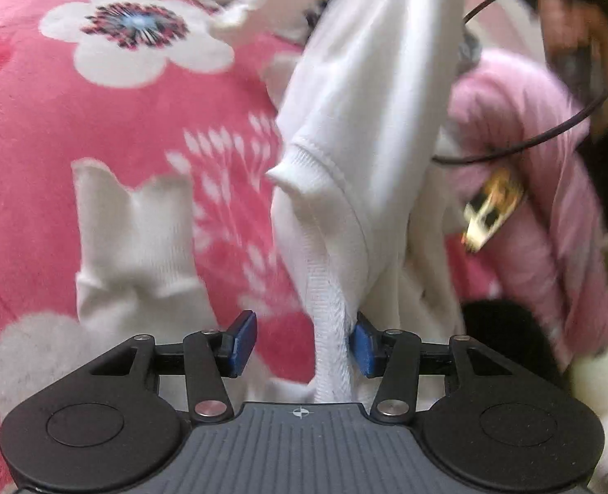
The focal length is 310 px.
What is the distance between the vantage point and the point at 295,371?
17.3 centimetres

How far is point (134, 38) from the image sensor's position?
0.212 m

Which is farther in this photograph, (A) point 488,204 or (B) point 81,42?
(A) point 488,204

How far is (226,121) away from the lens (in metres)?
0.233

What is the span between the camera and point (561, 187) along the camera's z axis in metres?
0.361

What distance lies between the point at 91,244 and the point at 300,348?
0.434ft

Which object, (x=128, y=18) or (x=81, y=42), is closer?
(x=81, y=42)

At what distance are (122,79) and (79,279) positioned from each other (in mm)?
165

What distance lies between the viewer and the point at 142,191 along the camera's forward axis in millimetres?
163

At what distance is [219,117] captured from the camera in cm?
23.1

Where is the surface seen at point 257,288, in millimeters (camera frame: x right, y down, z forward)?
(-28, 25, 183)

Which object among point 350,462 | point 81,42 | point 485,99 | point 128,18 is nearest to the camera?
point 350,462

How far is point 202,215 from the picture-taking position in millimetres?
182

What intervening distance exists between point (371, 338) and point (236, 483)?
0.075 metres

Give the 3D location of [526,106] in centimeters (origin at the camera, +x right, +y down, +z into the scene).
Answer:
(35.0, -22.1, 35.4)

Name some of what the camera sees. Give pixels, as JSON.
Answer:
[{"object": "thin black cable", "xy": [553, 132]}]

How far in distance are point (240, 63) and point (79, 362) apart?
31.6 cm

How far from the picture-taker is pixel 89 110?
0.158 m
